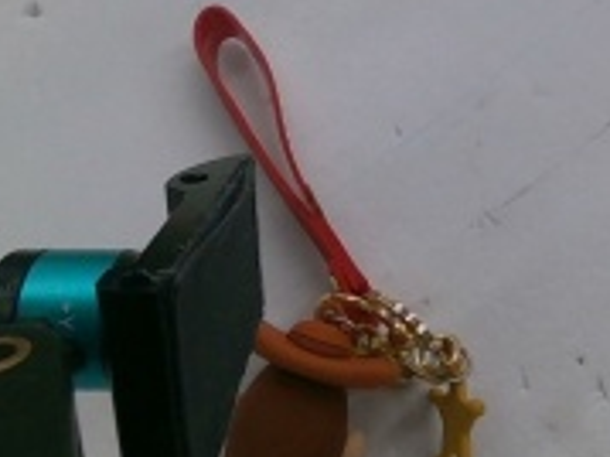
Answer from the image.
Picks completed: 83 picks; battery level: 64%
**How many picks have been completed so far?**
83 picks have been completed so far.

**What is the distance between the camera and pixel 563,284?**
About 8 inches.

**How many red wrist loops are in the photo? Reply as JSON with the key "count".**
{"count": 1}

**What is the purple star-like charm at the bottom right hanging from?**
The star-like charm is yellow, not purple, and it hangs from a gold-coloured chain.

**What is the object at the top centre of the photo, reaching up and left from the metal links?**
A red looped strap

